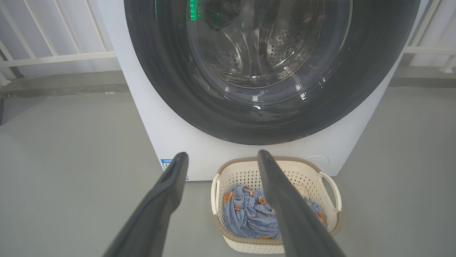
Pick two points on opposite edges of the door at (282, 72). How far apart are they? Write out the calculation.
Actual size ≈ 44.1 cm
Edges: (145, 72), (387, 72)
Apparent size = 387 − 145 = 242 px
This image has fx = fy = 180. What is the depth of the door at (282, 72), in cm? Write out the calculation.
Depth = focal length × actual size ÷ apparent size = 180 × 44.1 ÷ 242 = 32.8 cm
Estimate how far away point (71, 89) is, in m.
1.048
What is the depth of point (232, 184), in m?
0.513
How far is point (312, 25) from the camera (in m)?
0.335
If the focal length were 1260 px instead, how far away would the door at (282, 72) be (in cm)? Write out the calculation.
Depth = focal length × actual size ÷ apparent size = 1260 × 44.1 ÷ 242 = 229.6 cm
